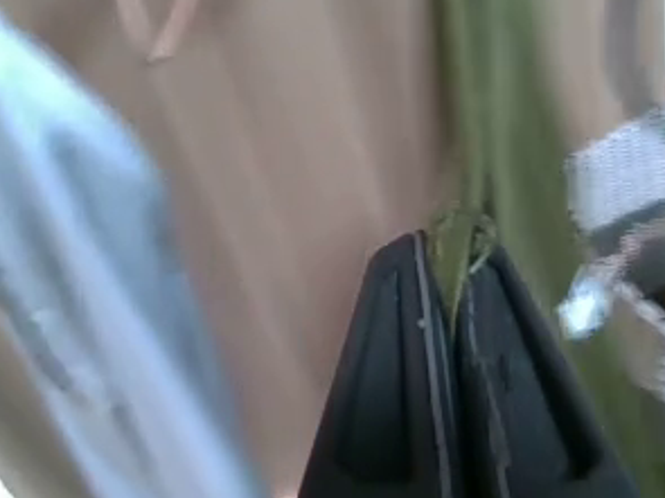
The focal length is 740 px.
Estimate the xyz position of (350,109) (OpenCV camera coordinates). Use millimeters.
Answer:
(24, -171, 917)

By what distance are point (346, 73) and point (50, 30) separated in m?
0.337

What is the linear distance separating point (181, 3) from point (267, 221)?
0.857ft

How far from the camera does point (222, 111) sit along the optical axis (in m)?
0.827

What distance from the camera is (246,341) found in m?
0.926

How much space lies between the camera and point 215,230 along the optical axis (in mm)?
862

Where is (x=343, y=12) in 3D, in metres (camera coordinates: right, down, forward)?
(0.015, -0.276, 0.878)

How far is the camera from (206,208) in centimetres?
84.6

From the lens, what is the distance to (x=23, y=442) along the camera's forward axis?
0.783 meters

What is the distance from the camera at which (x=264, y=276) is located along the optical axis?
3.004ft

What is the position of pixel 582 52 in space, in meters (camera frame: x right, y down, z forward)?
(0.381, -0.298, 1.108)

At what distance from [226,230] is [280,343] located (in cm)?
17.7

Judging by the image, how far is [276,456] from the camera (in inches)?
39.89

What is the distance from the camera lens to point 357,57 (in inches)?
35.58

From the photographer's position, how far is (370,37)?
2.978 ft
